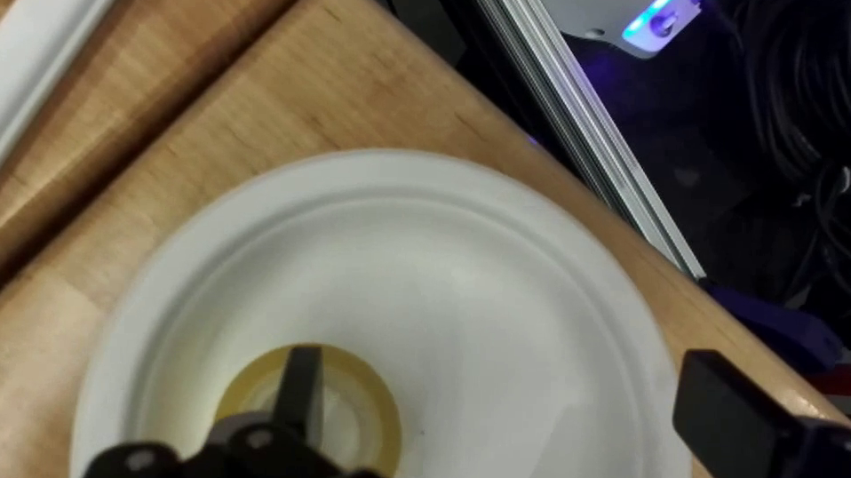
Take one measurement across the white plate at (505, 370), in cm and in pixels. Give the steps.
Real size ≈ 14.4 cm
Edge pixels: (114, 311), (670, 360)
Size in the image = sqrt((670 - 114)^2 + (360 - 311)^2) = 558 px
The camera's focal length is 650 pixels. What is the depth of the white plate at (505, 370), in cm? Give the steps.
Distance = focal length * real size / size in the image = 650 * 14.4 / 558 = 16.8 cm
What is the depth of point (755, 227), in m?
0.475
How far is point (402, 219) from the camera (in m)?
0.177
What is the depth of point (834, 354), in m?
0.385
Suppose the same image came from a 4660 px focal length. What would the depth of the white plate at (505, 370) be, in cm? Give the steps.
Distance = focal length * real size / size in the image = 4660 * 14.4 / 558 = 120.3 cm
